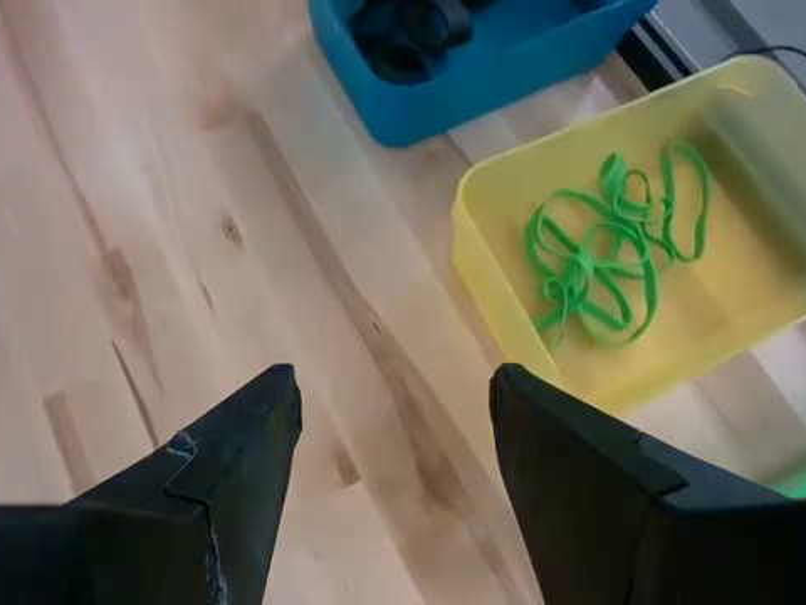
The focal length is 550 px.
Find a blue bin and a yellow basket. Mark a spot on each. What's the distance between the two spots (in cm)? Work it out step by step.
Blue bin: pixel (543, 41), depth ≈ 28.1 cm
Yellow basket: pixel (800, 215), depth ≈ 28.7 cm
Difference across the image ≈ 16.5 cm
Depth difference = 28.7 - 28.1 = 0.6 cm
Straight-line distance = sqrt(difference across the image^2 + depth difference^2) = sqrt(16.5^2 + 0.6^2) = 16.5 cm
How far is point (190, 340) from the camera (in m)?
0.294
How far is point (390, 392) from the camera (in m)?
0.286
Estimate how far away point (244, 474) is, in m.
0.068
